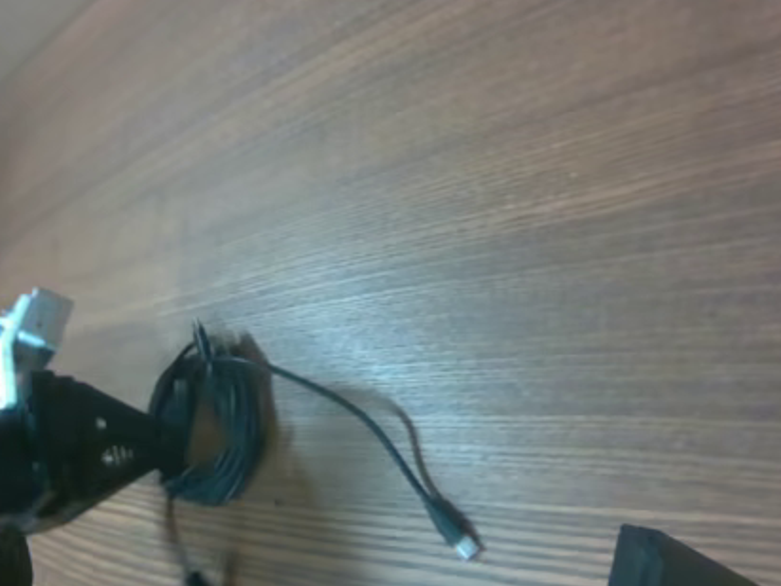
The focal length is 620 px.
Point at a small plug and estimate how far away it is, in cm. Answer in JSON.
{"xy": [452, 524], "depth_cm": 26.4}
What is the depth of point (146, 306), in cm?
45.7
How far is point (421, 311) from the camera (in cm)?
30.1
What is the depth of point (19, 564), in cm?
9.2
